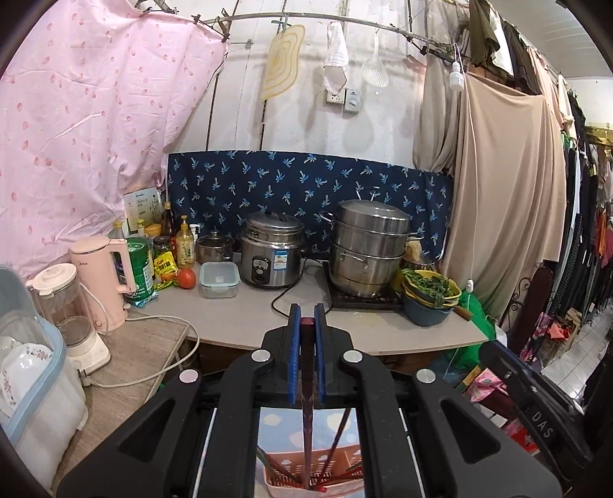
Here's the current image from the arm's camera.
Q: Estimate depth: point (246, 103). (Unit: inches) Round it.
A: 39 inches
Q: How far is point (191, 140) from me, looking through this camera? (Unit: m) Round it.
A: 1.03 metres
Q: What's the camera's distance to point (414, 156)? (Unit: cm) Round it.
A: 112 centimetres
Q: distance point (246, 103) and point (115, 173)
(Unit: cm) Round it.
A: 71 centimetres
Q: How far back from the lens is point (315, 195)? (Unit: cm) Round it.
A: 106 centimetres
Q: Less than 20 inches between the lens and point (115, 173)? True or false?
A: false
